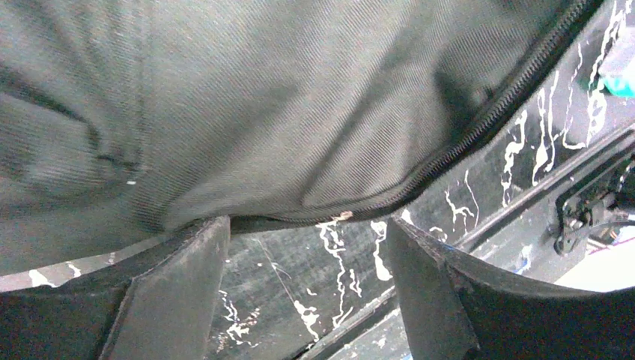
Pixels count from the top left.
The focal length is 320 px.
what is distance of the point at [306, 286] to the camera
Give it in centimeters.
21.7 cm

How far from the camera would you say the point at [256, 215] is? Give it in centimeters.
19.2 cm

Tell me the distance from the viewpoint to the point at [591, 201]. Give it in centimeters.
33.2 cm

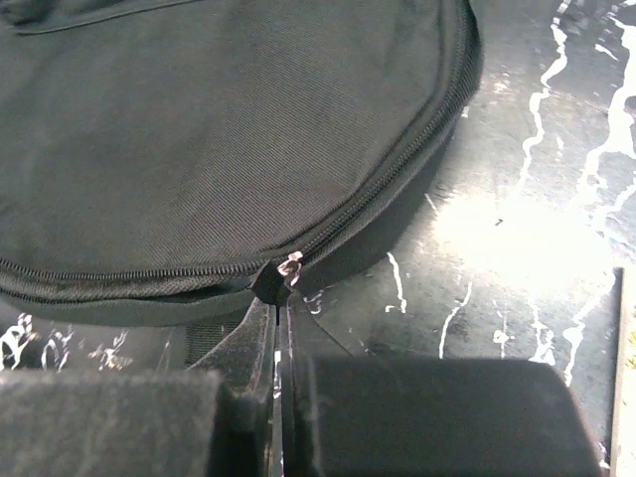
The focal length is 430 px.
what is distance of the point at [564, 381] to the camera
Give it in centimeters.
21.3 cm

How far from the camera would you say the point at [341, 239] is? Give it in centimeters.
16.8 cm

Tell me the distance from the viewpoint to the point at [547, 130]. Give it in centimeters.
22.9 cm

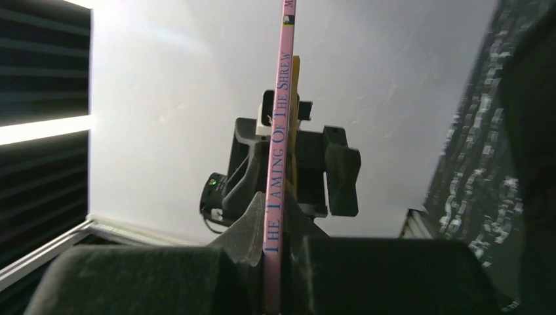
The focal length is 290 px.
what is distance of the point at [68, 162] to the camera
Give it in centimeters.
222.6 cm

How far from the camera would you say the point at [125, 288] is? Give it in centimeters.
3.1 cm

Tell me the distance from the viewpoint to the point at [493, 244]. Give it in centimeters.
40.7 cm

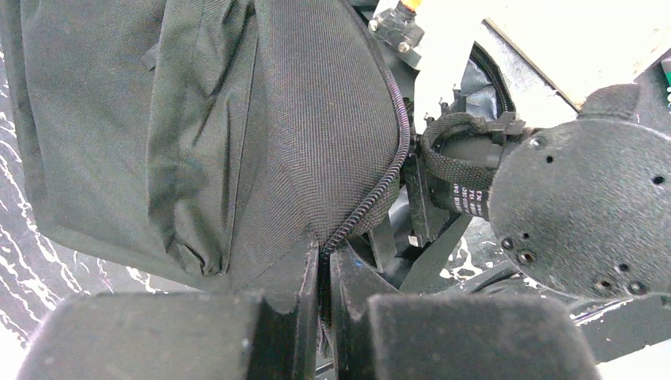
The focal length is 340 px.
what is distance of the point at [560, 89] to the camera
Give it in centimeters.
30.1 cm

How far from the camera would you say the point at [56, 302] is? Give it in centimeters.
46.0 cm

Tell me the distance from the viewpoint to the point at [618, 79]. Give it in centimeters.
29.0 cm

